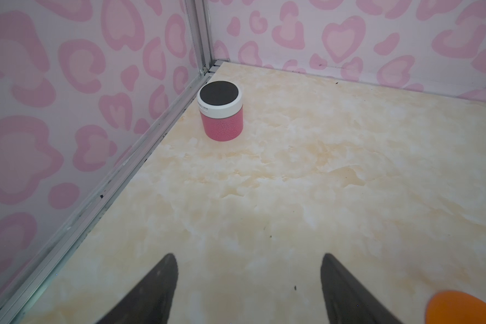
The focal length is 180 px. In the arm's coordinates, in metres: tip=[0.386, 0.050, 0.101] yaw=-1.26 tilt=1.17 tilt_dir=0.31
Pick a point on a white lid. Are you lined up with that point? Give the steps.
White lid: pixel (219, 111)
Where the gripper would land if it went straight down: (245, 292)
Offset right in the image ≈ -0.033 m
Offset up in the image ≈ 0.173 m
Image right, in the arm's axes = (cos(yaw), sin(yaw)) = (cos(-1.26), sin(-1.26)) = (0.306, -0.952)
Image up, in the arm's axes = (-sin(yaw), cos(yaw)) = (0.952, 0.306)
Move = offset right * image right + offset up * image up = -0.033 * (0.306, -0.952) + 0.173 * (0.952, 0.306) = (0.155, 0.084) m
Goal = tip + move = (0.386, 0.050) + (0.155, 0.084) = (0.541, 0.134) m
Length of the move = sqrt(0.155^2 + 0.084^2) = 0.176 m
Lined up (within 0.02 m)? 0.176 >= 0.02, so no
